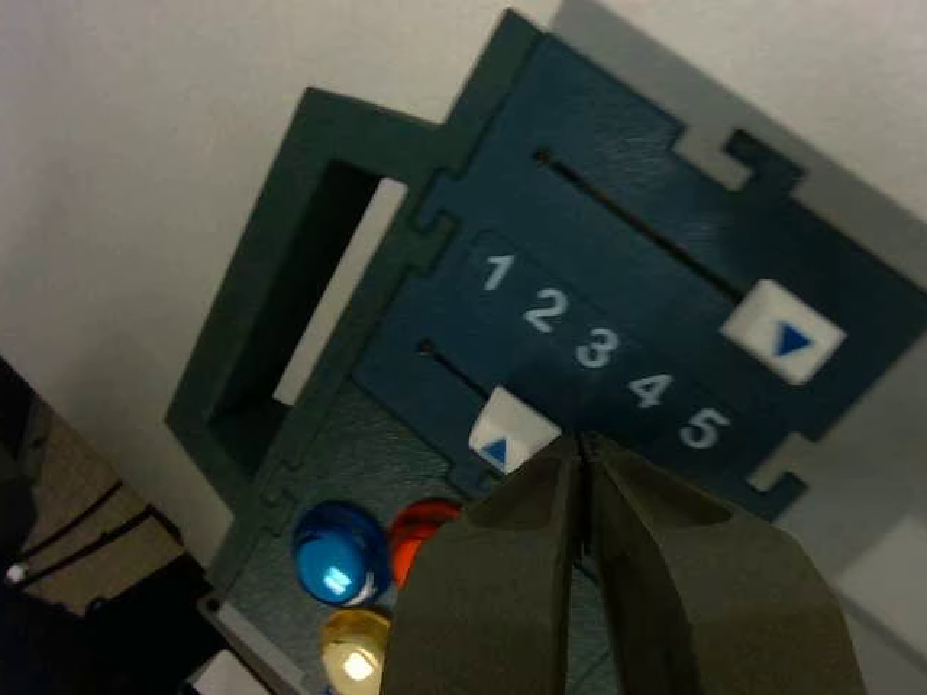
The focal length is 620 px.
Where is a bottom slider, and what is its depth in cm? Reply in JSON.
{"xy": [512, 433], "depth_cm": 14.7}
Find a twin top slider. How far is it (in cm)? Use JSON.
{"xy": [784, 333], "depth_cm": 11.5}
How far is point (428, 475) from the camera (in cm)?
16.6
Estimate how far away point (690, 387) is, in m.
0.138
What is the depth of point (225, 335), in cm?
17.7
